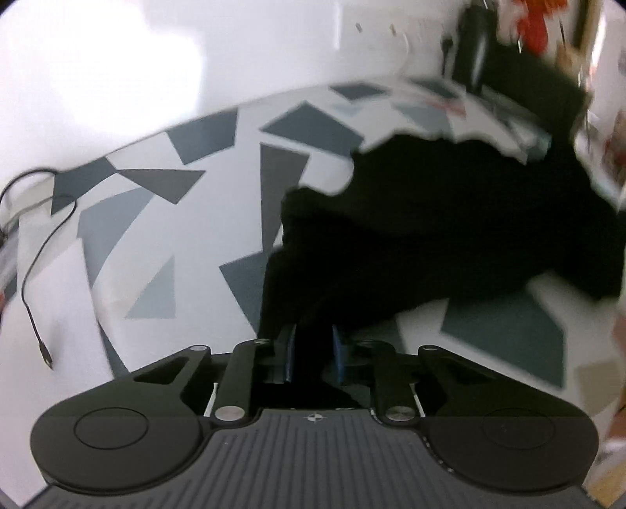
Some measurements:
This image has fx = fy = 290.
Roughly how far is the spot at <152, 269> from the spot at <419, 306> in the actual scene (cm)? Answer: My estimate is 20.2cm.
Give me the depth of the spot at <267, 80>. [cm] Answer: Around 38.5cm.
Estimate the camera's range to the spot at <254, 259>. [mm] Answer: 216mm, roughly.
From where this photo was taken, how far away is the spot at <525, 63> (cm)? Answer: Around 42.9cm.
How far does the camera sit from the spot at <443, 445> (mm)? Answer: That's 46mm.
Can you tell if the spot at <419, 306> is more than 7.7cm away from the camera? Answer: yes
